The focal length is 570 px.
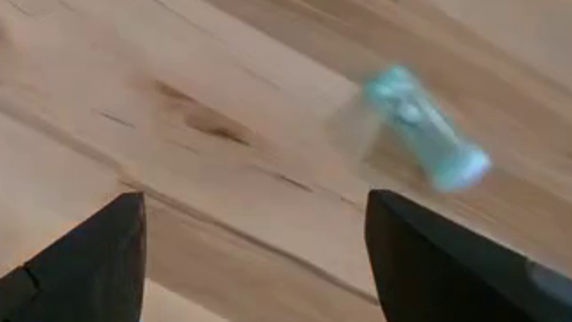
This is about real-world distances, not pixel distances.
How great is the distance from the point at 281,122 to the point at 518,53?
0.409ft

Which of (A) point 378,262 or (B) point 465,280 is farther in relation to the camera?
(A) point 378,262

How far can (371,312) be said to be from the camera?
0.979ft

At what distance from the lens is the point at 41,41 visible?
0.258 m

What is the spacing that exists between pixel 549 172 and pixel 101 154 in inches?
8.84

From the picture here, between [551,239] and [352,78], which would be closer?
[352,78]

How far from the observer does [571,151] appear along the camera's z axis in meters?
0.309

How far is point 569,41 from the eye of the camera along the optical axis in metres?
0.304

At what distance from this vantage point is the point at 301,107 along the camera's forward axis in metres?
0.283

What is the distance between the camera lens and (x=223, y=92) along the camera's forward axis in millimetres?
275

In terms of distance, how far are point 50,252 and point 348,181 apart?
0.733 feet

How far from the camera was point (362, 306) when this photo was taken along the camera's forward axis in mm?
297

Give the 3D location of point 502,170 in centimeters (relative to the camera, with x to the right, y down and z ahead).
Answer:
(10.7, 0.4, 30.3)

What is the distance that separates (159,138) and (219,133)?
29mm

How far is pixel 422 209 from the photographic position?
9.9 centimetres

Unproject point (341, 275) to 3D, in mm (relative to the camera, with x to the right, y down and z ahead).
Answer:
(26, 56, 294)

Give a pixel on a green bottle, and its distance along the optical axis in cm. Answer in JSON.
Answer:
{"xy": [424, 130], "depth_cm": 29.4}

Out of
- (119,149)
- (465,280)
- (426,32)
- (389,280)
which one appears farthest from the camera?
(426,32)
